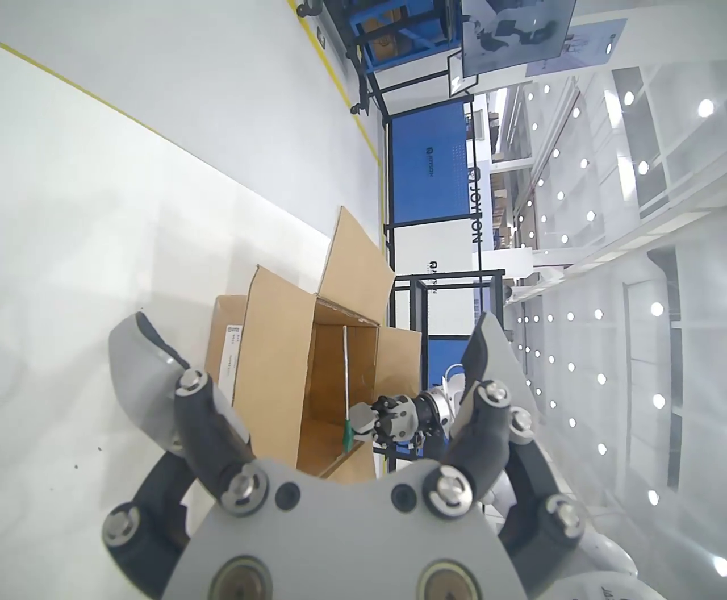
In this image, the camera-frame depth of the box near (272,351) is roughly 23.7cm.
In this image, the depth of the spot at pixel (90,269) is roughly 24.7cm.
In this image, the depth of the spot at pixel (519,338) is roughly 569.9cm.
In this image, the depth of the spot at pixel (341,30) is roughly 210.9cm.
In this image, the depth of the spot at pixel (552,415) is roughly 504.3cm.
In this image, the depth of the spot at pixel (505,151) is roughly 469.4cm.
